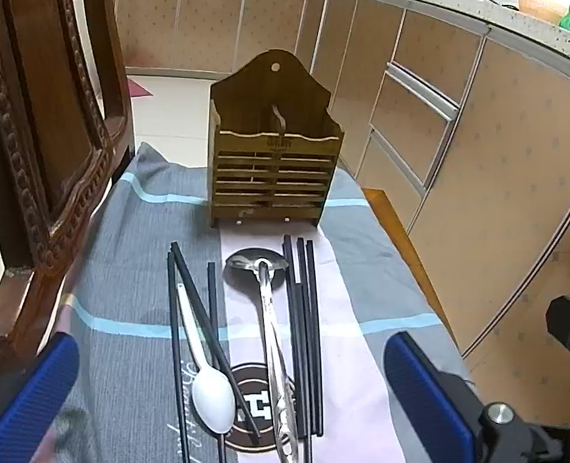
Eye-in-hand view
What's the depth of the white plastic spoon in this frame (mm)?
around 272 mm
From where this photo was taken, how far away is the brown wooden slatted utensil holder (mm)?
around 395 mm
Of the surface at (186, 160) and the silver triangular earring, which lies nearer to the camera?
I don't see the silver triangular earring anywhere in the frame.
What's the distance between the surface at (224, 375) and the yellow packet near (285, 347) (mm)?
I can't tell, because I don't see any yellow packet.
